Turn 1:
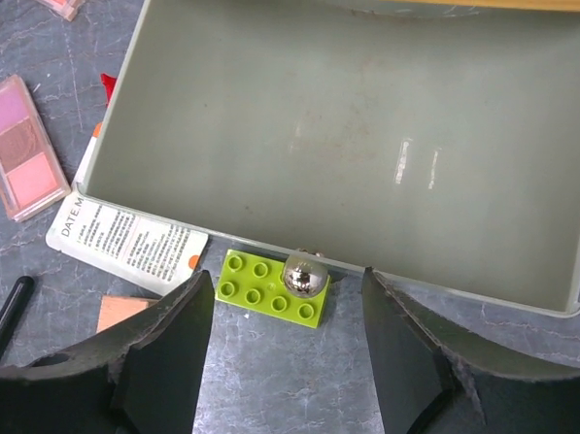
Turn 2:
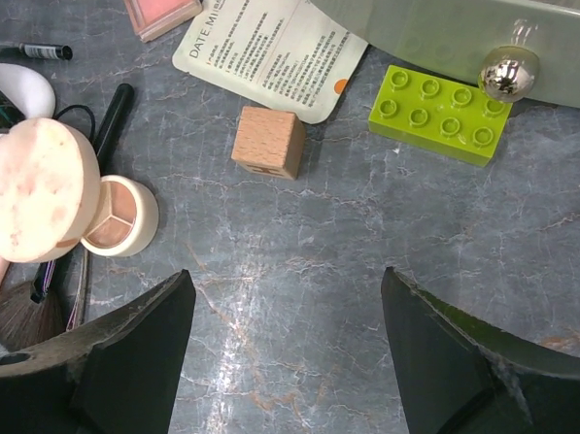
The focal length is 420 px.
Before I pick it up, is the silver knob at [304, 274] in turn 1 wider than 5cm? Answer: No
